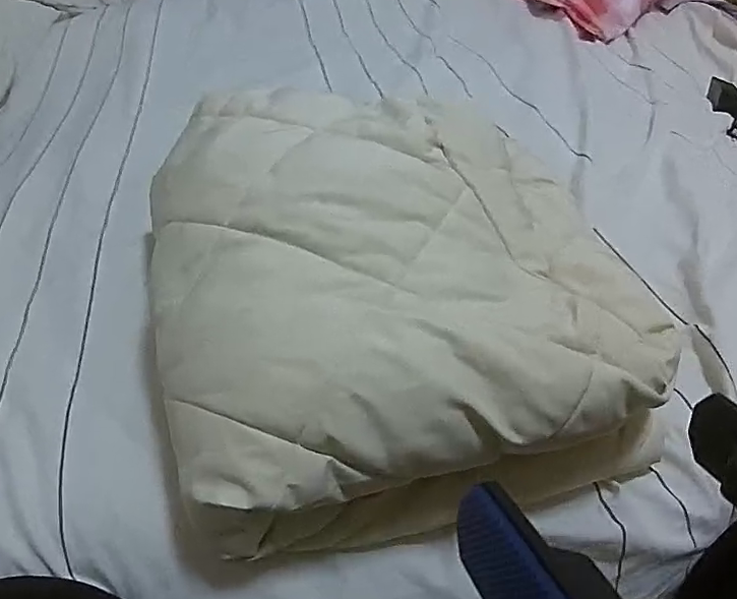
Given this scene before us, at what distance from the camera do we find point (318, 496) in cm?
24.8

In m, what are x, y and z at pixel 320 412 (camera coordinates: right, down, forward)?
(-0.018, 0.045, 0.247)

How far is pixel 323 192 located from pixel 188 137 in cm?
14.3

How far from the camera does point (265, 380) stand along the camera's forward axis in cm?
25.4

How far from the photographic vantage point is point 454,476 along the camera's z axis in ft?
0.98

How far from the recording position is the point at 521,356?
10.37 inches

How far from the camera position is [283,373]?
254 mm

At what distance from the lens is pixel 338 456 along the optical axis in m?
0.25

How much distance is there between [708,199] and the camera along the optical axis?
1.749ft

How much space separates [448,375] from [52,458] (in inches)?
9.05

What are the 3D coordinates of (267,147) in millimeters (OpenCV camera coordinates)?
(-57, -89, 359)

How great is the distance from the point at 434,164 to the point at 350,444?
0.586 ft

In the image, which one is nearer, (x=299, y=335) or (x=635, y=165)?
(x=299, y=335)

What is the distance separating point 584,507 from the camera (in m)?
0.32

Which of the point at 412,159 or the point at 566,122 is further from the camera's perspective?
the point at 566,122

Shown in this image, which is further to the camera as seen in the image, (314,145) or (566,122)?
(566,122)

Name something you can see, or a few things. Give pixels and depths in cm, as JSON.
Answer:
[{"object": "bed", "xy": [14, 289], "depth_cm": 45.5}]

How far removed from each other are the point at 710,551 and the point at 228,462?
11.69 inches
